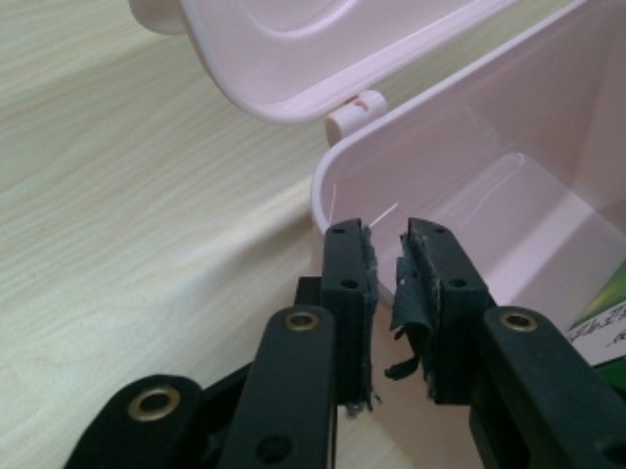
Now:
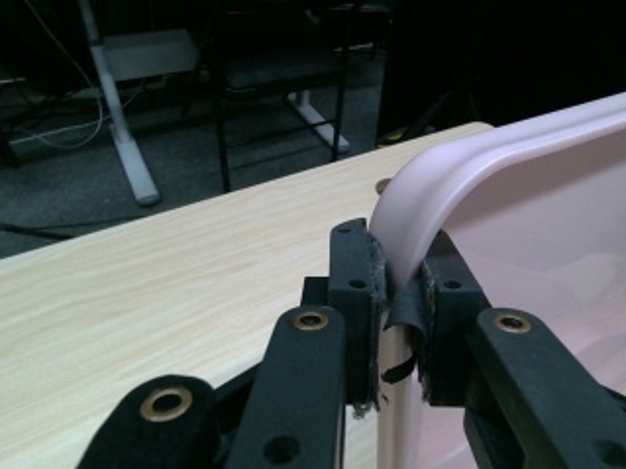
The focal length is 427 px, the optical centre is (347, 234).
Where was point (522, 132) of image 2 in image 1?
out of view
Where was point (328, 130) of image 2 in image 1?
out of view
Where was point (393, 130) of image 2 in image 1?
out of view
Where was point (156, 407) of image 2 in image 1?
on the gripper
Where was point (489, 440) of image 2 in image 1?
on the gripper
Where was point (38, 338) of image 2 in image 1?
out of view
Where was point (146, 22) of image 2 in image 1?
out of view
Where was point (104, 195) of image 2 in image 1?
out of view
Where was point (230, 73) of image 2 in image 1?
out of view
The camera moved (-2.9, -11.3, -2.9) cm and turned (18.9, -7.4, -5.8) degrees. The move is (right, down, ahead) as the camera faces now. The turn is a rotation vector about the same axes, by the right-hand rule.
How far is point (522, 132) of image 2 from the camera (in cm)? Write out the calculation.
In image 1: out of view, so can't triangulate
Estimated depth ≈ 10.5 cm
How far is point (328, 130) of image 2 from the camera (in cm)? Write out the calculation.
In image 1: out of view, so can't triangulate
Estimated depth ≈ 181.3 cm
